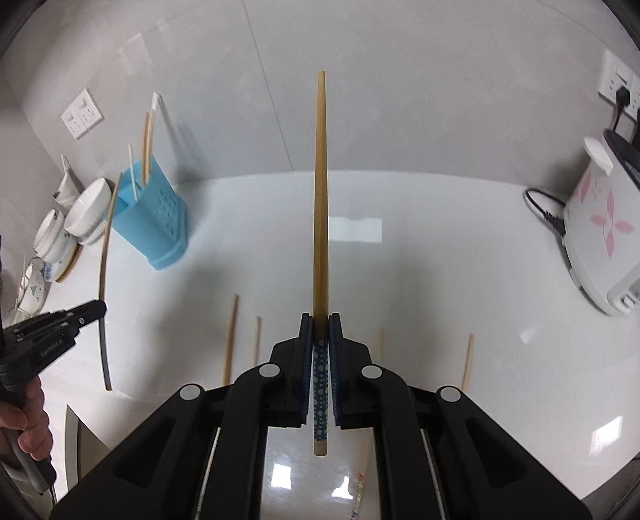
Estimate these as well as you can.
Looking through the camera, point (419,57) is about 22 centimeters away.
The Euclidean distance from point (419,57) to point (418,298) measures 30 centimeters.
Seen from the camera, point (183,183) lies further off than point (493,393) by about 29 centimeters.
